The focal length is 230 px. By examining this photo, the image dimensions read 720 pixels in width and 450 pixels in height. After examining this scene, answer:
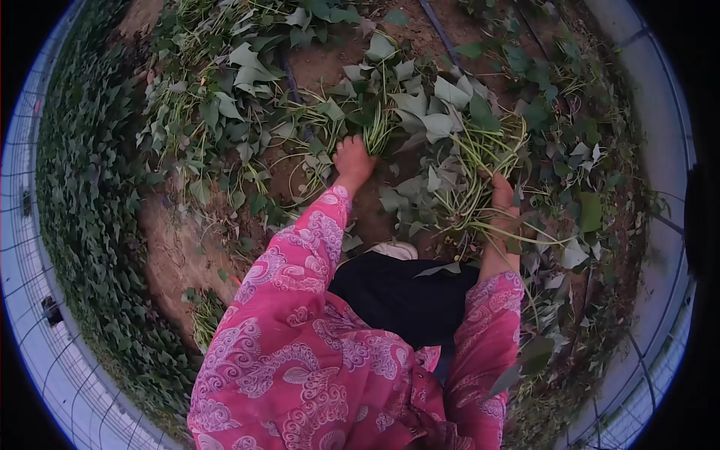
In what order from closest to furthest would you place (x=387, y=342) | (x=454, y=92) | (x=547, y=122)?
(x=387, y=342) < (x=454, y=92) < (x=547, y=122)

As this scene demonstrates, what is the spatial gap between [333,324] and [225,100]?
550 millimetres

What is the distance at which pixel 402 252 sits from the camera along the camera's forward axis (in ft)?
1.92

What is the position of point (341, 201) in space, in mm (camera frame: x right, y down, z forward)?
(-17, -38, 399)

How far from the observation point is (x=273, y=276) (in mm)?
251

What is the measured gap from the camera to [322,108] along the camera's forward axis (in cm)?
47.2

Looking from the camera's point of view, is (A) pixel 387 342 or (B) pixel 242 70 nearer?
(A) pixel 387 342

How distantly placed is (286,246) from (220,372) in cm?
19.6

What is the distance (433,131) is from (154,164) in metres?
0.97

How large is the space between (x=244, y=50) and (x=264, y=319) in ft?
1.91

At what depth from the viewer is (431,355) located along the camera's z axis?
44.5 cm

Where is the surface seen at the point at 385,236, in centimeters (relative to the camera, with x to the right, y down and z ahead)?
(9.1, 3.5, 62.3)

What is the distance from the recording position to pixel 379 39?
419 mm

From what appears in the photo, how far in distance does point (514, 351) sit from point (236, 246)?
2.058 feet

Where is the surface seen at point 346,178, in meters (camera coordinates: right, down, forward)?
(-0.010, -0.088, 0.451)

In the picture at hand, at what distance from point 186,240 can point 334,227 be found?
78.6 centimetres

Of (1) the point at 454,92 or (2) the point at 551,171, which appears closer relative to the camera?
(1) the point at 454,92

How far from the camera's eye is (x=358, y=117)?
0.50m

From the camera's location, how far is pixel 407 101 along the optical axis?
386mm

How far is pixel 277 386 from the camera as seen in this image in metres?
0.12

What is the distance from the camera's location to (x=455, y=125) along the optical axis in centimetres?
33.1

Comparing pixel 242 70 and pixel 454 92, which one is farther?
pixel 242 70

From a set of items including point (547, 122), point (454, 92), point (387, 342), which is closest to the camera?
point (387, 342)
